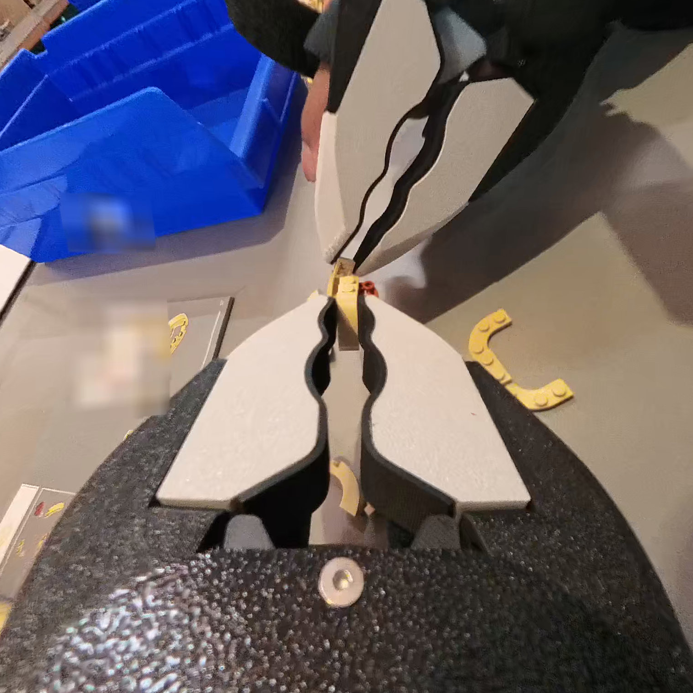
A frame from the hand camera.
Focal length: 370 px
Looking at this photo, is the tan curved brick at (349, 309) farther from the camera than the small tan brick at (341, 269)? no
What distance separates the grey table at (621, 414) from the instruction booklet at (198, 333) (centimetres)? approx. 22.7 centimetres
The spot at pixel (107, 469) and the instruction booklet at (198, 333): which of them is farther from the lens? the instruction booklet at (198, 333)
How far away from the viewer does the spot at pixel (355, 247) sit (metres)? approx. 0.223 metres
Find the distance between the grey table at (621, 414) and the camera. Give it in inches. approx. 5.5 inches
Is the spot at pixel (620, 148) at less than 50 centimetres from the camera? yes
